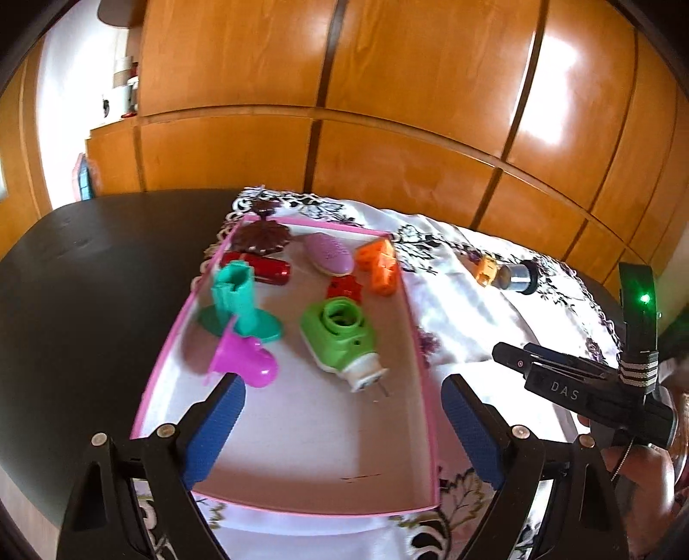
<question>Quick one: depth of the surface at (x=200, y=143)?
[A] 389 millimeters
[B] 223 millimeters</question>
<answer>A</answer>
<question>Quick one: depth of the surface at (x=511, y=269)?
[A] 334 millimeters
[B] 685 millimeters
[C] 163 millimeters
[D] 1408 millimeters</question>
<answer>A</answer>
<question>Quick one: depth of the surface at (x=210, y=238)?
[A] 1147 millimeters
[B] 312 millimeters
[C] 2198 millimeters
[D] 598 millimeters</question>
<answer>B</answer>
